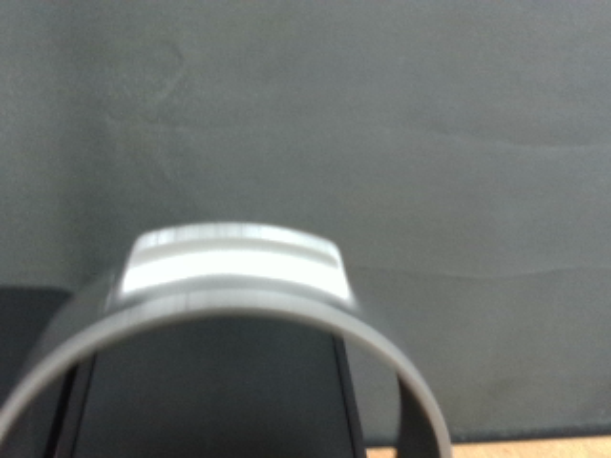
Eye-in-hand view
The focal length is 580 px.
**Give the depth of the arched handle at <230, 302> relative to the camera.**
In this image, the depth of the arched handle at <230, 302> is roughly 5 inches.

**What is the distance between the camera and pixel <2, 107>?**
In camera coordinates, pixel <2, 107> has a depth of 15 inches.

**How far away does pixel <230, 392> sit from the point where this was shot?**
Relative to the camera, pixel <230, 392> sits at a depth of 10 inches.

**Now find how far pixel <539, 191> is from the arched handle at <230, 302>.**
The Euclidean distance from the arched handle at <230, 302> to pixel <539, 191> measures 17 inches.

